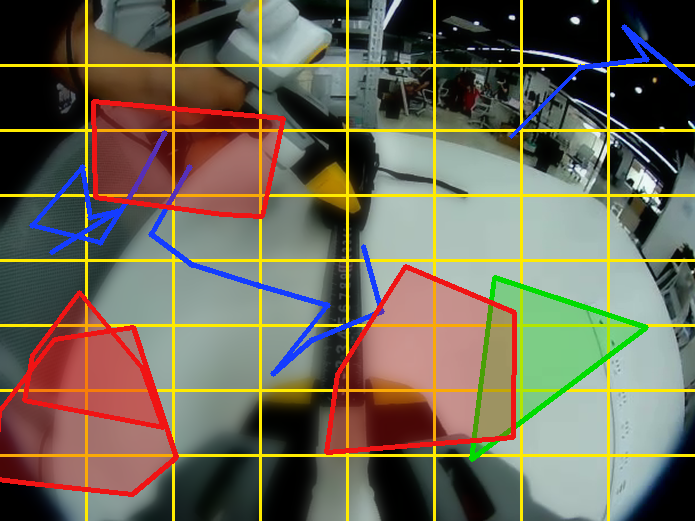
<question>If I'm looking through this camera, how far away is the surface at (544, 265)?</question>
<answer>0.221 meters</answer>
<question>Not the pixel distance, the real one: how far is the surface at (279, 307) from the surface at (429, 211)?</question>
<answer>0.198 meters</answer>
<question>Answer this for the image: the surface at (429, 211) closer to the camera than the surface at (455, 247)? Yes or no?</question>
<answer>no</answer>
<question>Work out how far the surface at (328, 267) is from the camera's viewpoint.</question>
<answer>0.201 meters</answer>
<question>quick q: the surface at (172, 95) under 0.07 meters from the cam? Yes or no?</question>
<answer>no</answer>
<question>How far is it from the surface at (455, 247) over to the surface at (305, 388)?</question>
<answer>0.199 meters</answer>
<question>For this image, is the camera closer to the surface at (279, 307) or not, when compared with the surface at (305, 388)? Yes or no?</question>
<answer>no</answer>
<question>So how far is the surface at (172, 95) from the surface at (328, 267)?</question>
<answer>0.202 meters</answer>
